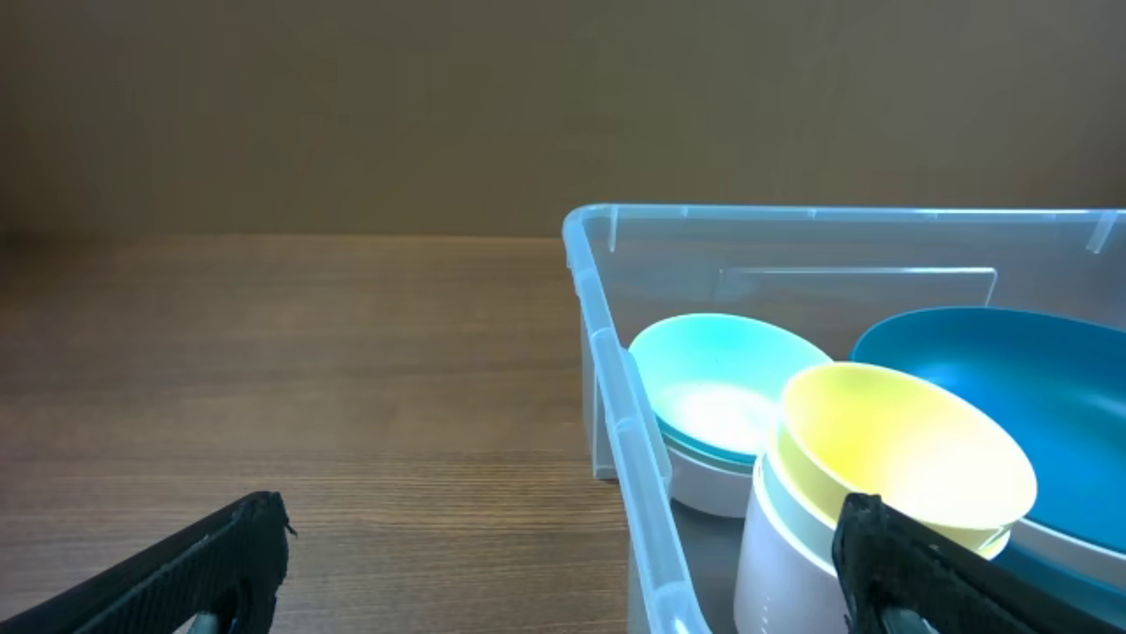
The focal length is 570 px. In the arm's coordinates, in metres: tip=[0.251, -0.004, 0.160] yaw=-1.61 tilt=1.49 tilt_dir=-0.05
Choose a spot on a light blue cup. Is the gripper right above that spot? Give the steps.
Light blue cup: at (716, 360)
Going straight down, the gripper lands: below the picture
Offset right in the picture ≈ 0.102 m
Offset up in the picture ≈ 0.229 m
Picture right, in the arm's axes = (cos(yaw), sin(yaw)) = (cos(-1.61), sin(-1.61)) = (-0.039, -0.999)
Picture up, in the arm's axes = (-sin(yaw), cos(yaw)) = (0.999, -0.039)
Move = offset right × picture right + offset up × picture up = 0.102 × (-0.039, -0.999) + 0.229 × (0.999, -0.039) = (0.225, -0.111) m
Target = tip + move = (0.251, -0.004) + (0.225, -0.111) = (0.476, -0.115) m
Distance to move = √(0.225² + (-0.111)²) = 0.251 m
Lined up (within 0.02 m)? 0.251 ≥ 0.02, so no
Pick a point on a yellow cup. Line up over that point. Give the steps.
Yellow cup: at (882, 434)
Going straight down, the gripper lands: below the picture
Offset right in the picture ≈ 0.119 m
Offset up in the picture ≈ 0.090 m
Picture right, in the arm's axes = (cos(yaw), sin(yaw)) = (cos(-1.61), sin(-1.61)) = (-0.039, -0.999)
Picture up, in the arm's axes = (-sin(yaw), cos(yaw)) = (0.999, -0.039)
Move = offset right × picture right + offset up × picture up = 0.119 × (-0.039, -0.999) + 0.090 × (0.999, -0.039) = (0.085, -0.122) m
Target = tip + move = (0.251, -0.004) + (0.085, -0.122) = (0.336, -0.126) m
Distance to move = √(0.085² + (-0.122)²) = 0.149 m
Already lined up (within 0.02 m)? 0.149 ≥ 0.02, so no
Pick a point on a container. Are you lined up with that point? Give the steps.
Container: at (815, 270)
Going straight down, the gripper lands: below the picture
Offset right in the picture ≈ 0.162 m
Offset up in the picture ≈ 0.259 m
Picture right, in the arm's axes = (cos(yaw), sin(yaw)) = (cos(-1.61), sin(-1.61)) = (-0.039, -0.999)
Picture up, in the arm's axes = (-sin(yaw), cos(yaw)) = (0.999, -0.039)
Move = offset right × picture right + offset up × picture up = 0.162 × (-0.039, -0.999) + 0.259 × (0.999, -0.039) = (0.252, -0.172) m
Target = tip + move = (0.251, -0.004) + (0.252, -0.172) = (0.503, -0.176) m
Distance to move = √(0.252² + (-0.172)²) = 0.305 m
Lined up (within 0.02 m)? 0.305 ≥ 0.02, so no
